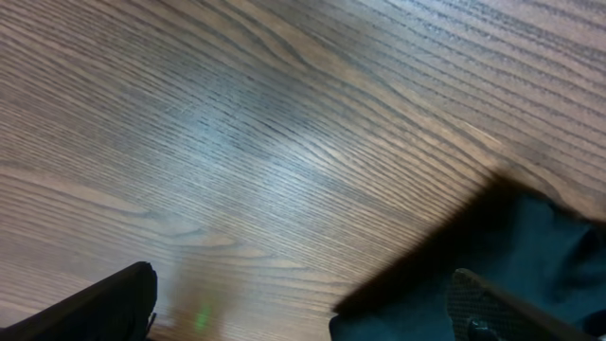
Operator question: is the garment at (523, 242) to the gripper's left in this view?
no
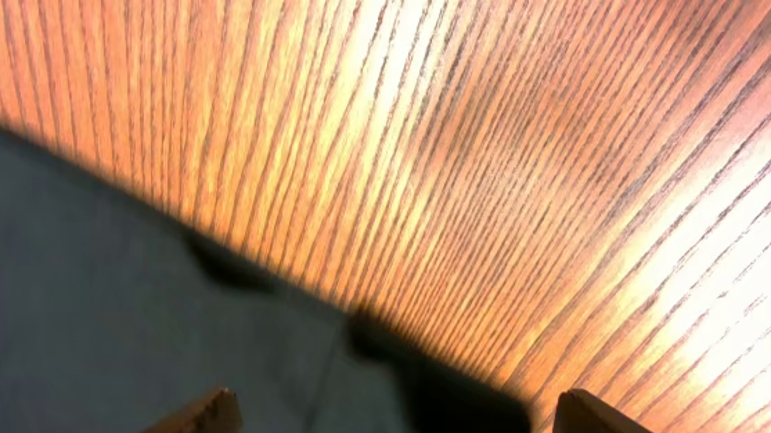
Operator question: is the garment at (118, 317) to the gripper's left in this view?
yes
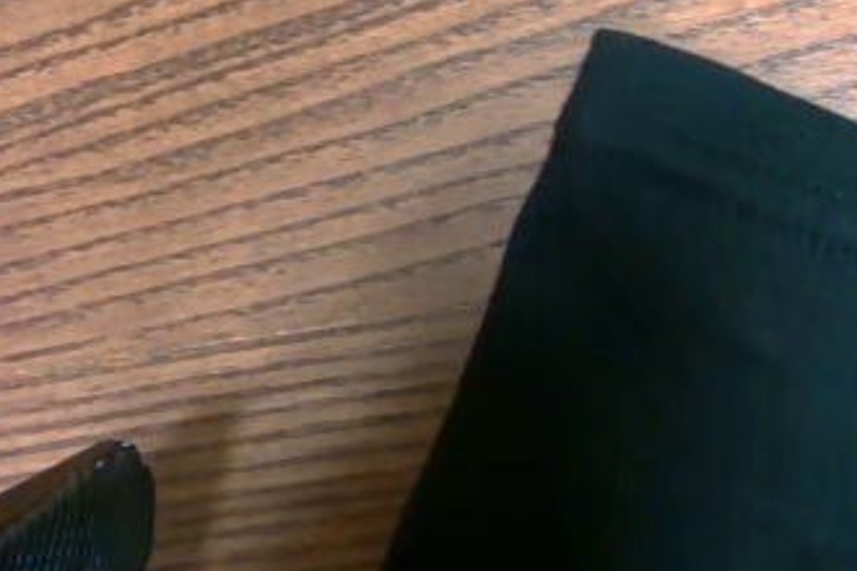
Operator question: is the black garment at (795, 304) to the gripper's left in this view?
no
